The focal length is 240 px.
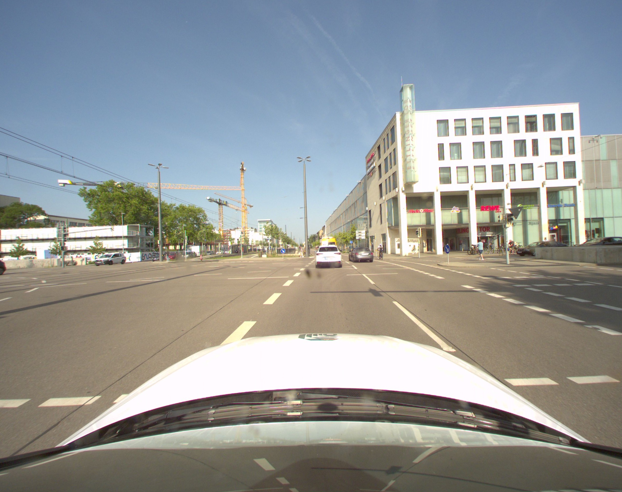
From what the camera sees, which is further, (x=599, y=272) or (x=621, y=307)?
(x=599, y=272)

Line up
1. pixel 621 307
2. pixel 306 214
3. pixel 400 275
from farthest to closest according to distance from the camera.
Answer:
1. pixel 306 214
2. pixel 400 275
3. pixel 621 307

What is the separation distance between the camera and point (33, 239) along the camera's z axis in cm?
5677

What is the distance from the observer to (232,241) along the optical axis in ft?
232

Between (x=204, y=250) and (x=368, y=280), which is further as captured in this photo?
(x=204, y=250)

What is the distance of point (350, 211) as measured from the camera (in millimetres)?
72574

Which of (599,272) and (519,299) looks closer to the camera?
(519,299)

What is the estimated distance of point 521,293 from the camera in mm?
6934

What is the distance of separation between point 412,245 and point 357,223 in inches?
962

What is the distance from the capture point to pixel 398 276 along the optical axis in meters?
11.0

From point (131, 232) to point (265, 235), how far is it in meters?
39.6

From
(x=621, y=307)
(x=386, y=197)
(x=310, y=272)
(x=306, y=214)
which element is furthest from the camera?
(x=386, y=197)

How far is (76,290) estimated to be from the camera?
368 inches

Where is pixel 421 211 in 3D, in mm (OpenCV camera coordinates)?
(16255, -5018, 34538)

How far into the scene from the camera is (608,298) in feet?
20.3

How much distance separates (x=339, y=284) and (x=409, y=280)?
118 inches

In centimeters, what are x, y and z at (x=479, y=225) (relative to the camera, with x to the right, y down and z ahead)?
(2826, -339, 3925)

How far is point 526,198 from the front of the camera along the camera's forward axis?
37.1 meters

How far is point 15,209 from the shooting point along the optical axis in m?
77.6

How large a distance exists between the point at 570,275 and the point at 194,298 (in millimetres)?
14765

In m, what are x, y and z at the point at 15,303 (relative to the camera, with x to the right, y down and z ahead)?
(-8.31, 1.60, 6.84)

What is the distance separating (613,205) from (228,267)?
189 ft

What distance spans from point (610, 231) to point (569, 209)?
277 inches
